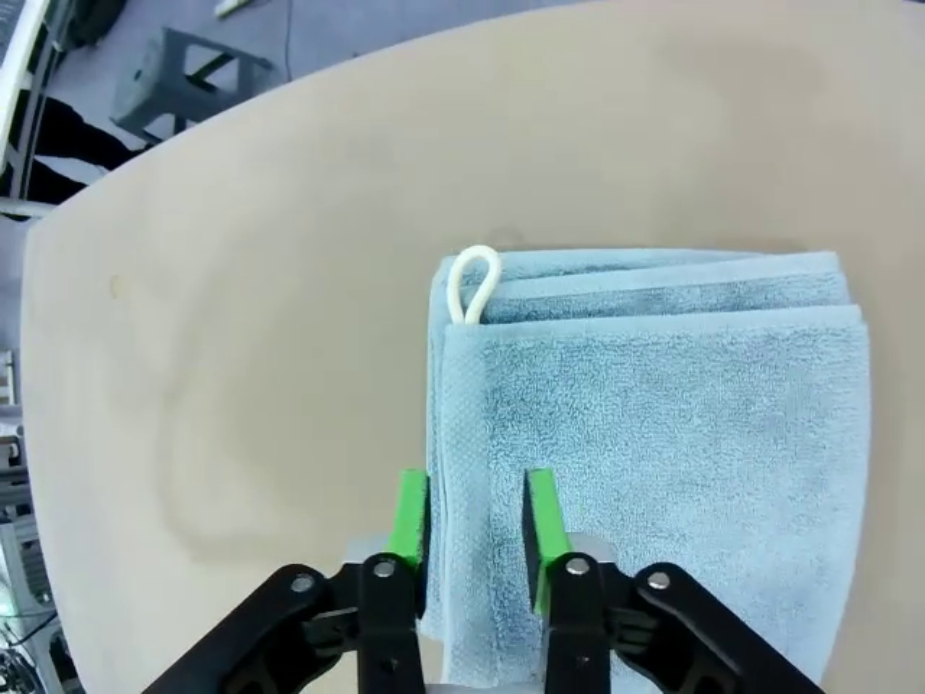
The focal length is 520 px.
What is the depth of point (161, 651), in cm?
35.1
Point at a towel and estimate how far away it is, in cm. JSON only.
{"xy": [688, 386], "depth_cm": 18.2}
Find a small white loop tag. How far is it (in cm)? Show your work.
Location: (486, 253)
Edges: (452, 321), (488, 247)
Size in pixels = √((488 - 452)² + (321 - 247)²) = 82 px
True size ≈ 3.3 cm
Distance = focal length × true size / size in pixels = 520 × 3.3 / 82 = 20.9 cm
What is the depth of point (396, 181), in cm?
23.9
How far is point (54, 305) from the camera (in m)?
0.40
